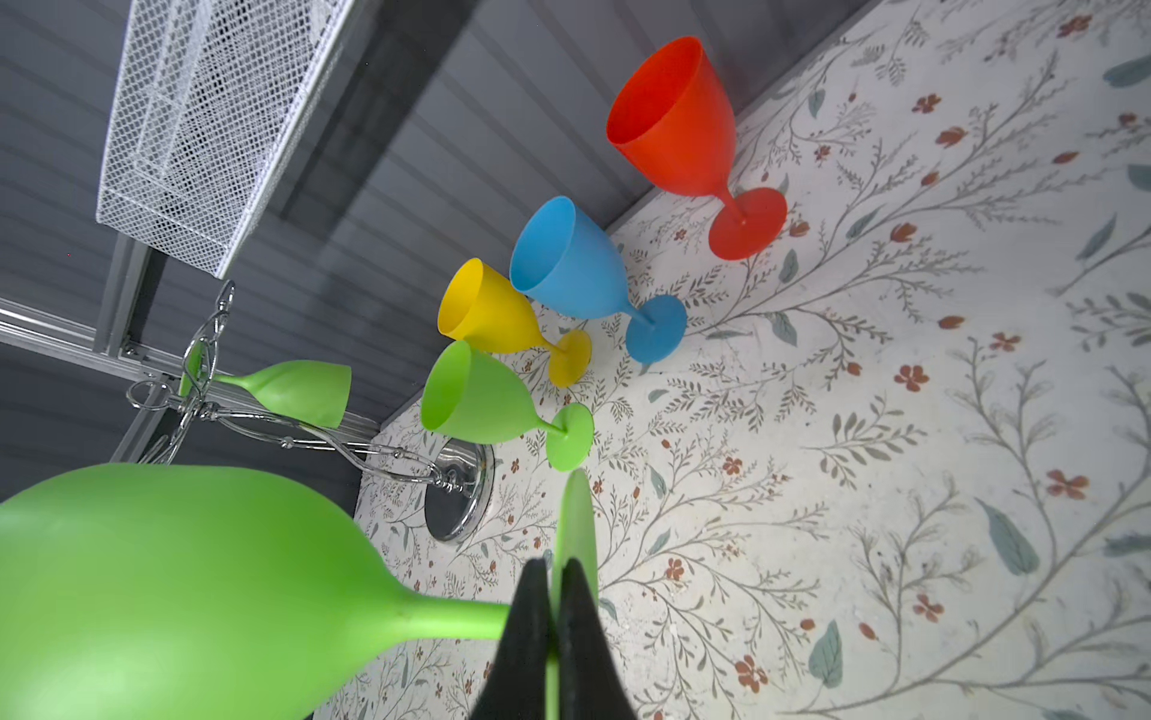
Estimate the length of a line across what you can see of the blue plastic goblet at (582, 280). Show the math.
Actual size ≈ 18.6 cm
Edges: (524, 227), (665, 357)
Apparent size = √((665 − 524)² + (357 − 227)²) = 192 px
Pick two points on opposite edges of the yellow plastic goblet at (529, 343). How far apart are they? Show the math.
Actual size ≈ 18.6 cm
Edges: (447, 287), (579, 378)
Apparent size = √((579 − 447)² + (378 − 287)²) = 160 px
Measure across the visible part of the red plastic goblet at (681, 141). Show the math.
Actual size ≈ 18.4 cm
Edges: (641, 66), (744, 257)
Apparent size = √((744 − 641)² + (257 − 66)²) = 217 px
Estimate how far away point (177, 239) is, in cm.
41.5
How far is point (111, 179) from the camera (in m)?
0.365
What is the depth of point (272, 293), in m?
0.647
